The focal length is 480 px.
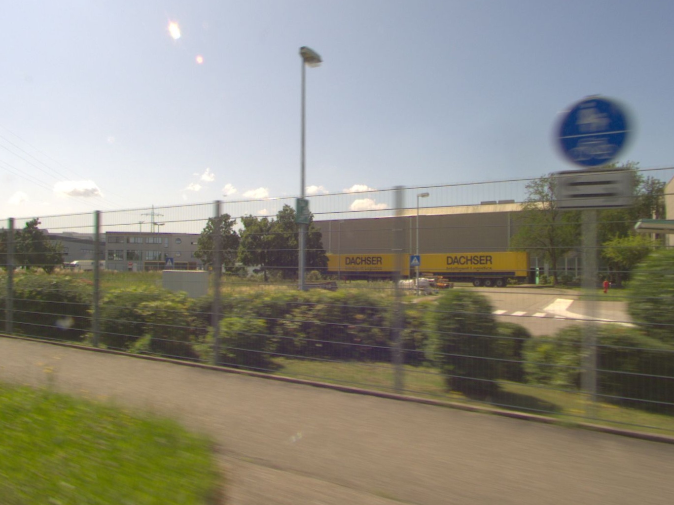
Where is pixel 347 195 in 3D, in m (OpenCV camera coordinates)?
(0.10, -0.61, 5.40)

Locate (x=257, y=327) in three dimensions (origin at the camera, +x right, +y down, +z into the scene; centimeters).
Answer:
(-128, 116, 763)

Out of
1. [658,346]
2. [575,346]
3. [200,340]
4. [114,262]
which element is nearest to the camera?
[658,346]

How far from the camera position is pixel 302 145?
1253cm

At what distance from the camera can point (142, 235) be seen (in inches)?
274

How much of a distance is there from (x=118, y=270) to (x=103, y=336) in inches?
107

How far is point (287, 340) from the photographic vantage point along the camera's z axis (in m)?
9.09

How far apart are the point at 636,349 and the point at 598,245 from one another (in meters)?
54.0

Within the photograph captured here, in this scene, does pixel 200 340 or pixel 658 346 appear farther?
pixel 200 340

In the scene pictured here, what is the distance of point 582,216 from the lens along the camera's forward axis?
4.69m

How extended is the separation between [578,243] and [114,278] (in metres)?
71.5

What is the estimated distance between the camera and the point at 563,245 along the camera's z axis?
62.1 metres

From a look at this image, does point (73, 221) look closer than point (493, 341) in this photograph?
No

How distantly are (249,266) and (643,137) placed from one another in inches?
169

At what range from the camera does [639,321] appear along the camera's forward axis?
22.4 ft

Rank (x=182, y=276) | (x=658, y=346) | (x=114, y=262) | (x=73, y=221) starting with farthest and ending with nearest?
(x=182, y=276), (x=73, y=221), (x=114, y=262), (x=658, y=346)

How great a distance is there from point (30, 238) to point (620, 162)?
880cm

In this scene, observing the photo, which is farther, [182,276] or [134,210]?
[182,276]

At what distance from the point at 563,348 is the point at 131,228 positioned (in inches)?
253

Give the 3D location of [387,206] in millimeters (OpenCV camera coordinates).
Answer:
(509, -453, 5034)

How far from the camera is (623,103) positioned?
4.27 meters

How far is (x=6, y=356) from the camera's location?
266 inches

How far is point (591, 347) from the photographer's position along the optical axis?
21.0ft
